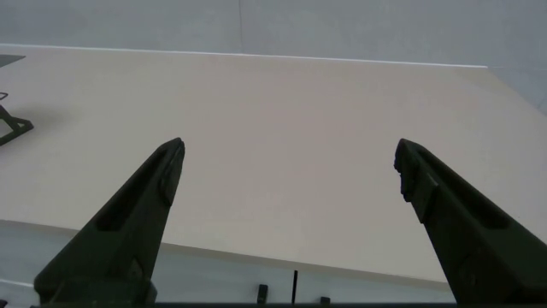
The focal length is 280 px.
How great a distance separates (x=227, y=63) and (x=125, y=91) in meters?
0.205

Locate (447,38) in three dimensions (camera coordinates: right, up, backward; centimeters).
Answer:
(41.5, 27.0, -65.3)

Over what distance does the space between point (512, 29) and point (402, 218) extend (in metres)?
0.639

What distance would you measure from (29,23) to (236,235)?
3.050ft

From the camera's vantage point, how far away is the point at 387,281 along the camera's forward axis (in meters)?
0.277

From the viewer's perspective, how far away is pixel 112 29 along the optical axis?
0.757m

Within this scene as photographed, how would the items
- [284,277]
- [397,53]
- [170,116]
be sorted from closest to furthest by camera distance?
[284,277] < [170,116] < [397,53]

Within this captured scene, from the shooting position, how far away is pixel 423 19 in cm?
65.6

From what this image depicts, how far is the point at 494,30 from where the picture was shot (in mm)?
643

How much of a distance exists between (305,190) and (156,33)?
64.3 centimetres

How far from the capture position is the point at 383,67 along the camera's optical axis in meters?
0.578

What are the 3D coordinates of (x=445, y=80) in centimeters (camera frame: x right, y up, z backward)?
(33.8, 14.1, -53.9)

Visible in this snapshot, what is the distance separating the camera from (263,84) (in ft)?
1.706

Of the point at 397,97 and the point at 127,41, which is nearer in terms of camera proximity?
the point at 397,97

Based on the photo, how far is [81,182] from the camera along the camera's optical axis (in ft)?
1.160

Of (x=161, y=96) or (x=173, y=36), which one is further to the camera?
(x=173, y=36)

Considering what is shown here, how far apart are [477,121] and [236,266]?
42.1 cm

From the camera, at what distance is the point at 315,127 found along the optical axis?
1.365ft

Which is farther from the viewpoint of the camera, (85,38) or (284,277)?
(85,38)

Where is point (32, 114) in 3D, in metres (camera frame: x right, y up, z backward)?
(-0.403, 0.066, -0.470)

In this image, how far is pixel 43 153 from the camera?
1.295ft

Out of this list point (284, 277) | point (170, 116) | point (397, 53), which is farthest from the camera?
point (397, 53)

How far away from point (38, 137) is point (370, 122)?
0.506 meters
